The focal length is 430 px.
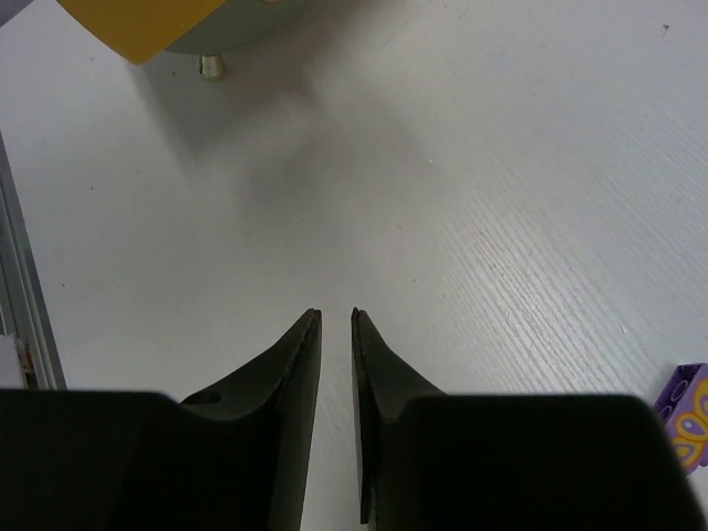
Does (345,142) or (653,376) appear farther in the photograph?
(345,142)

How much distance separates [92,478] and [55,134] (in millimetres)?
537

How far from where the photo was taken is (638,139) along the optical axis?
275 mm

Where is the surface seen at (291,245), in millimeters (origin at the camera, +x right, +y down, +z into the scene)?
(-48, -21, 332)

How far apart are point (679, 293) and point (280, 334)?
0.254m

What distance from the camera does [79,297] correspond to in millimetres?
383

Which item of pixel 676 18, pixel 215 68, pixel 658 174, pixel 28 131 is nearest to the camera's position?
pixel 658 174

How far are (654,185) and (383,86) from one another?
203mm

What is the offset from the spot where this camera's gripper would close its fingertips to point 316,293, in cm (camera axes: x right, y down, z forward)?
(-2.1, -0.1, 16.6)

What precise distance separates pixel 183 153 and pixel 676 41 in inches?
15.16

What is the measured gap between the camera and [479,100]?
0.316 metres

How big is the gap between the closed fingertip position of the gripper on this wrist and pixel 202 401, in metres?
0.078

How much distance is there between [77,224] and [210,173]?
147mm

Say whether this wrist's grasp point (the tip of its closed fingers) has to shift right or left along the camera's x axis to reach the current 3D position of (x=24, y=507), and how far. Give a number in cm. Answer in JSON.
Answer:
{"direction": "left", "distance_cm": 1.6}

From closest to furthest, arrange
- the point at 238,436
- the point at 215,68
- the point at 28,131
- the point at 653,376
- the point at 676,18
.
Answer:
the point at 238,436, the point at 653,376, the point at 676,18, the point at 215,68, the point at 28,131

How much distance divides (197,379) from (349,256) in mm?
149

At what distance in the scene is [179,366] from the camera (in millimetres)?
334

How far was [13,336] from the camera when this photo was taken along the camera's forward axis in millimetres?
392

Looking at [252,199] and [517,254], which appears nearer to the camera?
[517,254]

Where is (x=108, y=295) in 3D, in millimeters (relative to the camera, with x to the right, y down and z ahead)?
(-213, 21, 373)

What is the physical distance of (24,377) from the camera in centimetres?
37.7

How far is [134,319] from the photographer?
35.9 centimetres

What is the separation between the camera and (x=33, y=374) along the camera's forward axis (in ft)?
1.240

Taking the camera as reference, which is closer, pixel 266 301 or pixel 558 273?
pixel 558 273

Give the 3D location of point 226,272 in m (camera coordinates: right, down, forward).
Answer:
(-0.102, 0.000, 0.343)

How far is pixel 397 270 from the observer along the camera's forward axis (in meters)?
0.302

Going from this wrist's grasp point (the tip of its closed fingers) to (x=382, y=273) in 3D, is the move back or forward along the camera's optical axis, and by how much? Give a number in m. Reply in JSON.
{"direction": "forward", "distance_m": 0.155}
